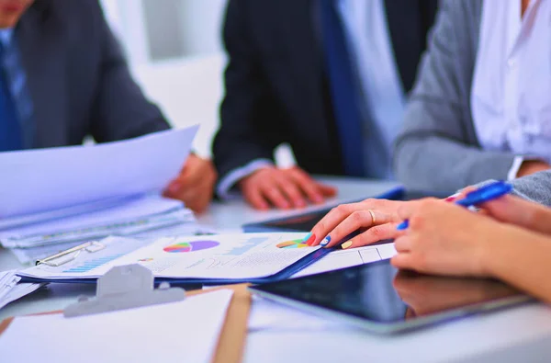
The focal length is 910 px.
(1) Depth reading at the clipboard at pixel 176,280?
Solution: Along the camera's viewing axis, the clipboard at pixel 176,280 is 870 millimeters out.
(2) Say which is more distant from the camera: the document with pie chart at pixel 194,257 or the black tablet at pixel 390,296.
Solution: Out of the document with pie chart at pixel 194,257 and the black tablet at pixel 390,296, the one further from the camera is the document with pie chart.
(3) The blue ballpoint pen at pixel 476,198 — depth?
Solution: The depth of the blue ballpoint pen at pixel 476,198 is 823 millimeters.
(4) What distance is the spot at pixel 528,280 from the camera at?
Solution: The spot at pixel 528,280 has a depth from the camera of 764 millimeters.
(5) Camera distance of the spot at pixel 478,237?
Solution: The spot at pixel 478,237 has a depth from the camera of 786 millimeters.
(6) How much farther away does the spot at pixel 89,193 sit than the spot at pixel 448,257?
Solution: The distance from the camera to the spot at pixel 89,193 minus the distance to the spot at pixel 448,257 comes out to 415 millimeters.
